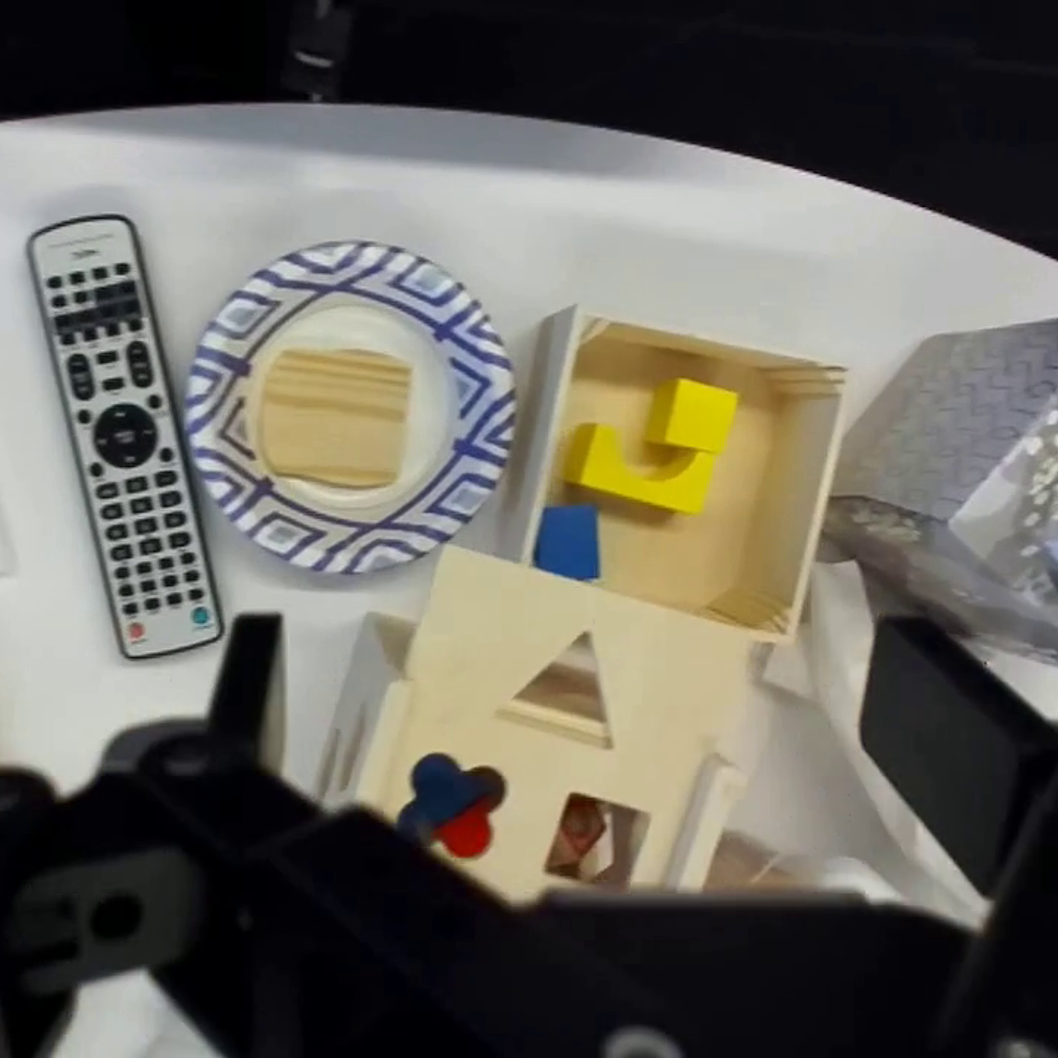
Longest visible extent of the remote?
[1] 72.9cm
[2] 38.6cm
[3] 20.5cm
3
